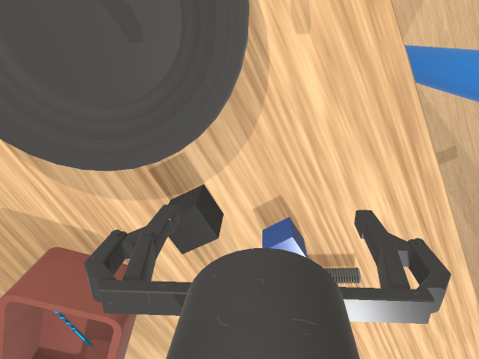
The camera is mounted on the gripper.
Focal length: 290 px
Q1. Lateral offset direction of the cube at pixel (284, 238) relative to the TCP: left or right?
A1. right

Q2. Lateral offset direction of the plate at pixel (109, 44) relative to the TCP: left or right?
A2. left

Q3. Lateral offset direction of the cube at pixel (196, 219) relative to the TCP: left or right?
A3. left

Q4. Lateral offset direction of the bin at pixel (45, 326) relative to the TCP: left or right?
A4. left

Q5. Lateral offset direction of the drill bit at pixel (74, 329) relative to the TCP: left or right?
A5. left

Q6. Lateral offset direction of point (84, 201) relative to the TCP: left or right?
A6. left

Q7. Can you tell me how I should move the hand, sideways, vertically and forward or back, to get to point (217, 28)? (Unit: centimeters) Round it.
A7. left by 4; up by 11; forward by 9

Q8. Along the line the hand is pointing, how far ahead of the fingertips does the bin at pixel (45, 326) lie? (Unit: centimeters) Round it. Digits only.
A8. 9

